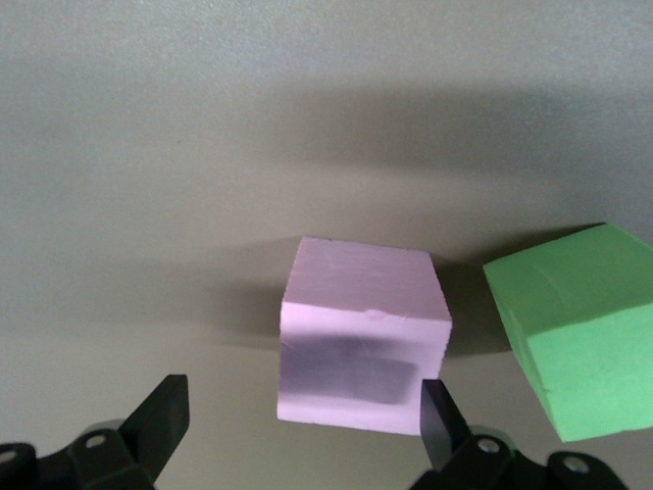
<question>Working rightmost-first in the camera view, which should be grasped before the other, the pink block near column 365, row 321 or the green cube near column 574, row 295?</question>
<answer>the green cube</answer>
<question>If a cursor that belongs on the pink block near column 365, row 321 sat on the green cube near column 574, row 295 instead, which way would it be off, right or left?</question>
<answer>right</answer>
